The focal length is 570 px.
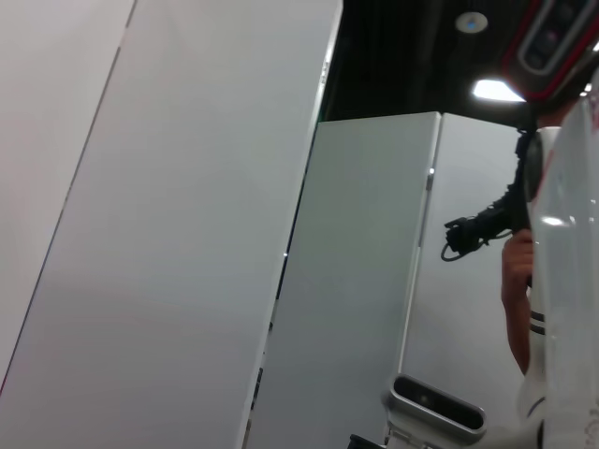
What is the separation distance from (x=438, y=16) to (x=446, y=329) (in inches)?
136.74

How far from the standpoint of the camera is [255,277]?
933 mm

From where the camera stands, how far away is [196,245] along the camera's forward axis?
95.0 centimetres

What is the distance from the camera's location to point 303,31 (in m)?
1.08

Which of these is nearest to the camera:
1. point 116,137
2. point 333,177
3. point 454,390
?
point 116,137

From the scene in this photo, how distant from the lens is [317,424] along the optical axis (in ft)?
4.57

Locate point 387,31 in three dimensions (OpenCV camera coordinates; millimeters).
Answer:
(736, -1545, 4510)

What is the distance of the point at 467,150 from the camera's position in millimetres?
1565

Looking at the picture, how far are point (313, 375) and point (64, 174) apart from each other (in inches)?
31.48

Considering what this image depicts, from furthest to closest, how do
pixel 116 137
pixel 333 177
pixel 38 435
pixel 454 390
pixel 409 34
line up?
pixel 409 34 > pixel 333 177 > pixel 454 390 > pixel 116 137 > pixel 38 435

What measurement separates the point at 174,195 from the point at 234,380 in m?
0.33

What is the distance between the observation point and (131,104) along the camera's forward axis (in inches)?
40.67

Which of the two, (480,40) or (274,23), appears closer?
(274,23)

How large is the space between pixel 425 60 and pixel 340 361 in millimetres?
3960

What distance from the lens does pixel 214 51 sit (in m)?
1.07

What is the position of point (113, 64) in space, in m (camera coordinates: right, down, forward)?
(-0.330, -0.301, 1.057)

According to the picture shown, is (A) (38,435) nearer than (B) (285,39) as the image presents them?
Yes

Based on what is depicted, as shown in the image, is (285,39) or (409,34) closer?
(285,39)

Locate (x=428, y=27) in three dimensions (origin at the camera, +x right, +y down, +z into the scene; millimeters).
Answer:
(1032, -1534, 4401)

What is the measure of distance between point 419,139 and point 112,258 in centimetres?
96.9

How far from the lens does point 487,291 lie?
143.0 centimetres

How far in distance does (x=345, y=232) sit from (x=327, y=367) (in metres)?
0.37

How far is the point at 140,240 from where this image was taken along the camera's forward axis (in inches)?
37.48
